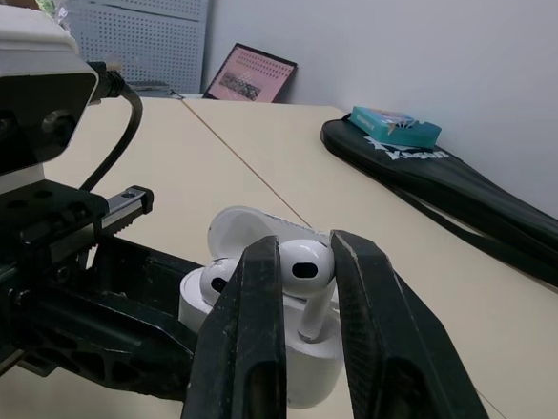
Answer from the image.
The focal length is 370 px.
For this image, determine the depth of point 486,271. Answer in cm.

43.4 cm.

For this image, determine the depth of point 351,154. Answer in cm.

61.6 cm.

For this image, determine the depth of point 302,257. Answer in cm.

8.9 cm.

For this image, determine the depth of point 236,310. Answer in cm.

6.9 cm.

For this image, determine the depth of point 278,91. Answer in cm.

103.7 cm.

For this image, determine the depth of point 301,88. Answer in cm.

105.1 cm.

